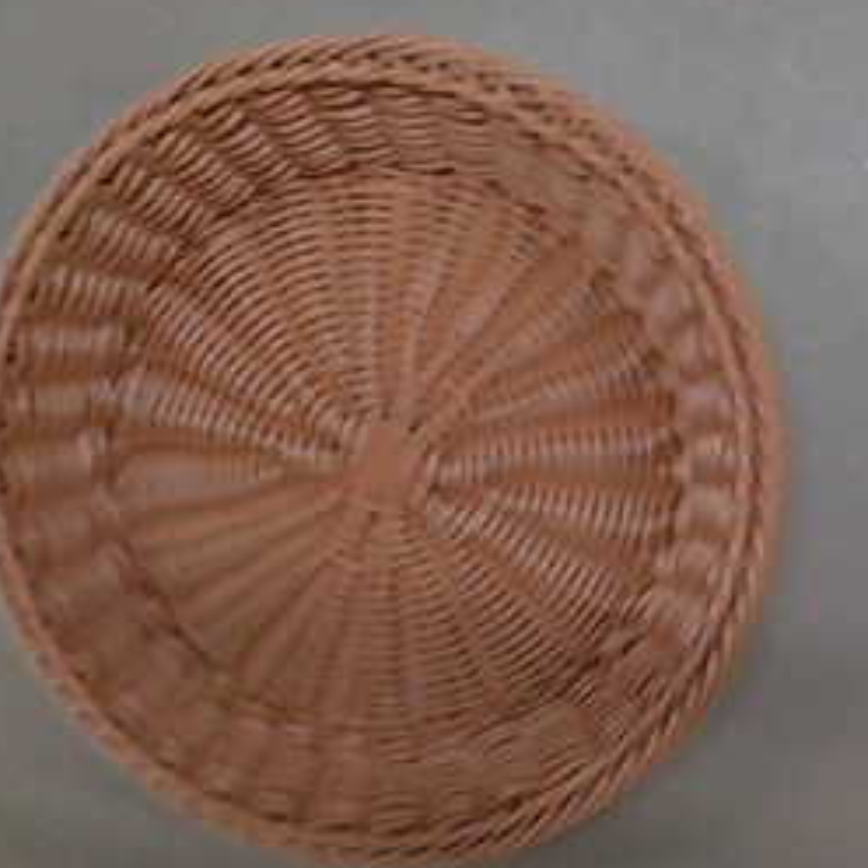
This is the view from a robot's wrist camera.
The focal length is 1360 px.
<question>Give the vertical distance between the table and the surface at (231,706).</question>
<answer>2.2cm.</answer>
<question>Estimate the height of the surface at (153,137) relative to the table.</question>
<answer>5.1cm.</answer>
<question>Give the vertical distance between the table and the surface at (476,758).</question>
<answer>2.8cm.</answer>
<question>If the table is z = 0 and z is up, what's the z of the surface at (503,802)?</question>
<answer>4.6cm.</answer>
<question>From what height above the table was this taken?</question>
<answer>53.2cm.</answer>
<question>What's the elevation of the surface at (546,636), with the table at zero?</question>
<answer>1.5cm.</answer>
